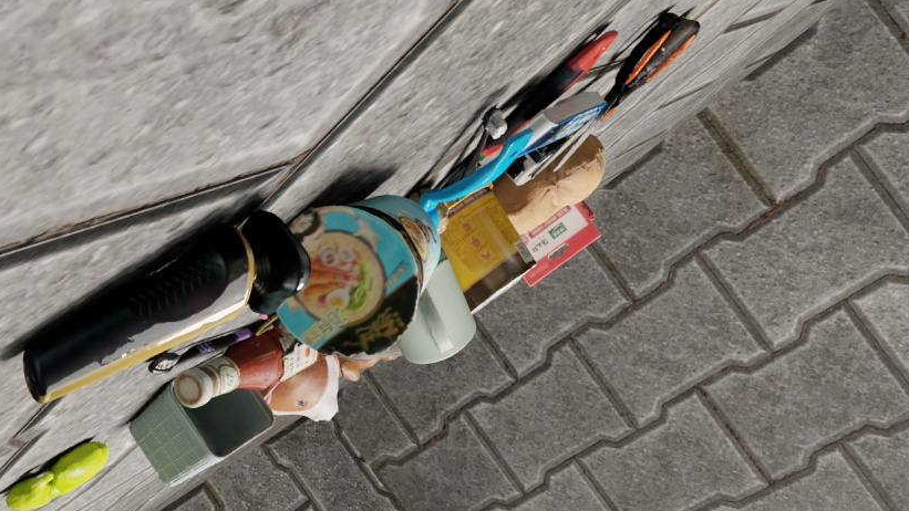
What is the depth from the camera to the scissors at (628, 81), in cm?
100.0
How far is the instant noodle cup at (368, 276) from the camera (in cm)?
74.3
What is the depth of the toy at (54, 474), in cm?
94.7
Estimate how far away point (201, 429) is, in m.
0.978
